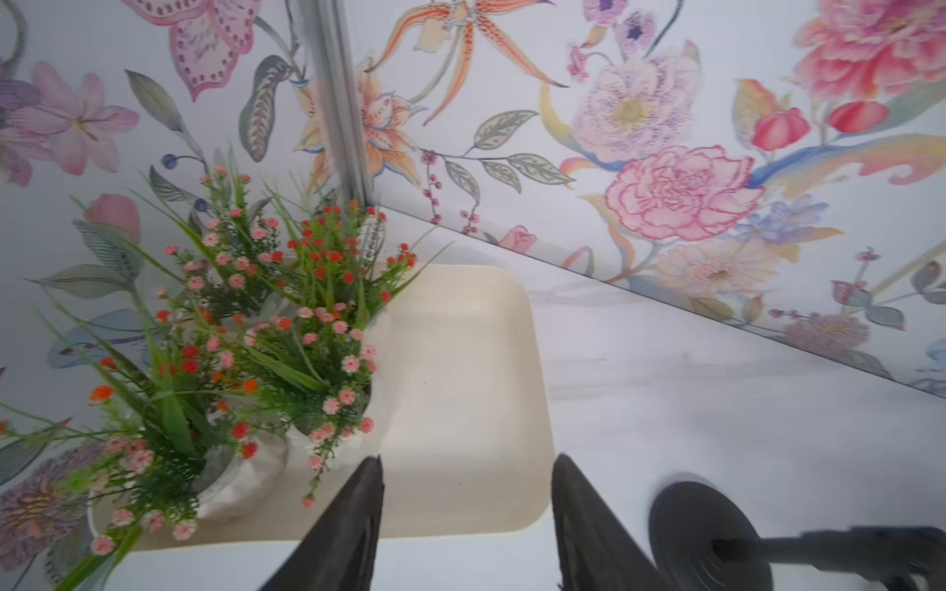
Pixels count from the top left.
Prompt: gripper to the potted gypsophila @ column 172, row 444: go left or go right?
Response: Left

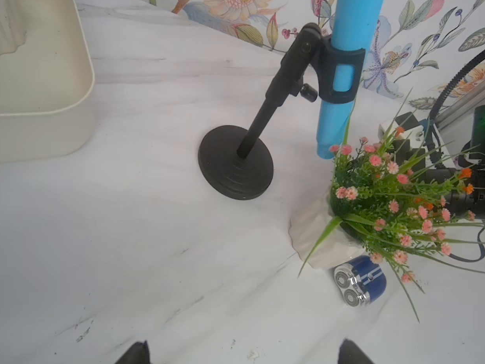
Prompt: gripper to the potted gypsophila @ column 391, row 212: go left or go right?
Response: Right

